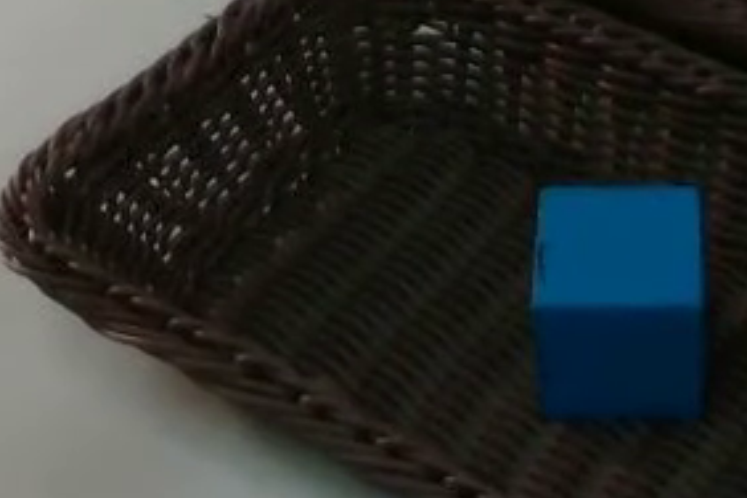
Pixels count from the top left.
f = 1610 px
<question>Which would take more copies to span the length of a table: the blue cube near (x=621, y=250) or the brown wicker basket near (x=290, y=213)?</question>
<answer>The blue cube.</answer>
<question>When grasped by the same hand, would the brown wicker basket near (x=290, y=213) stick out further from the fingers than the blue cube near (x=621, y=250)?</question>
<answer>Yes.</answer>
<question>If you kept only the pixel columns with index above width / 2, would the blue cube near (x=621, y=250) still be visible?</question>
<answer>Yes.</answer>
